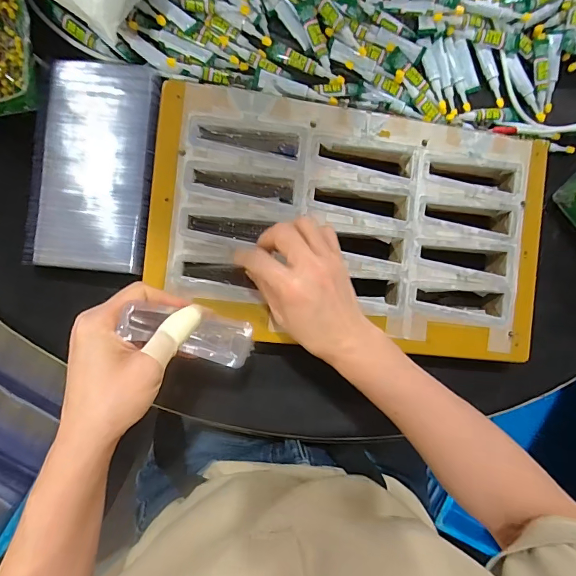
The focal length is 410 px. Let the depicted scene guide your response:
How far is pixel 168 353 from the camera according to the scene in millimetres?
273

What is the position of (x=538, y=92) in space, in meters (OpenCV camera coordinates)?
(0.283, -0.220, 0.457)

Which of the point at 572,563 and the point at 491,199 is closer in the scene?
the point at 572,563

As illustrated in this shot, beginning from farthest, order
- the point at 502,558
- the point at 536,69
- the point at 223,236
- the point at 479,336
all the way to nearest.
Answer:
the point at 536,69 > the point at 479,336 > the point at 223,236 > the point at 502,558

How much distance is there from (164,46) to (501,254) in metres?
0.396

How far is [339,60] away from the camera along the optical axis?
0.424 metres

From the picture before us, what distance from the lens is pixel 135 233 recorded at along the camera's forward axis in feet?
1.219

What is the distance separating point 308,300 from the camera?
31.2 centimetres

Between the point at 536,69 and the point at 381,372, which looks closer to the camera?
the point at 381,372

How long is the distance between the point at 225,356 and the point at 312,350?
7.1 cm

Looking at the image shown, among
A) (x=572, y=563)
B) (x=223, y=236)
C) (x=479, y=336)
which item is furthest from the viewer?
(x=479, y=336)

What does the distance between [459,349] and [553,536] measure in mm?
170

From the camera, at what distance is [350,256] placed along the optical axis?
0.392 m

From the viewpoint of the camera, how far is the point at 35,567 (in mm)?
254

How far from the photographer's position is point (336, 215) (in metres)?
0.387

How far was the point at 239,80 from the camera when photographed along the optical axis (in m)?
0.393

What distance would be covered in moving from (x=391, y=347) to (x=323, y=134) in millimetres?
208

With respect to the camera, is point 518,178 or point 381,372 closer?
point 381,372

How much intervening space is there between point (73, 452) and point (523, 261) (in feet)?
1.418

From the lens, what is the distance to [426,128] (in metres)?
0.400

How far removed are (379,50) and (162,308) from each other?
1.149 ft

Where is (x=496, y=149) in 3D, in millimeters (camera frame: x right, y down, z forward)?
(212, -142, 414)

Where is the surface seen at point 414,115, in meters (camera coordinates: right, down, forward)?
(0.135, -0.183, 0.432)
